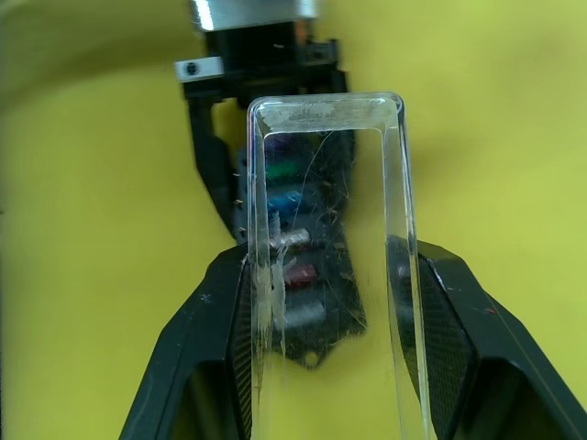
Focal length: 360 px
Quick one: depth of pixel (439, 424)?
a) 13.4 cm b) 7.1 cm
b
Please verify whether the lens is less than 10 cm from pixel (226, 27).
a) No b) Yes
a
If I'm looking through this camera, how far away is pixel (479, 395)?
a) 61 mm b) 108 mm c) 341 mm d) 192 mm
a
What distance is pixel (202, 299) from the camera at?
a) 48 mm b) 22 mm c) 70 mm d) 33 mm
c
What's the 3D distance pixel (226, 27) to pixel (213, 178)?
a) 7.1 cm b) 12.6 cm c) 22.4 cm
a
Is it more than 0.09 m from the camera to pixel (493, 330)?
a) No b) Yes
a
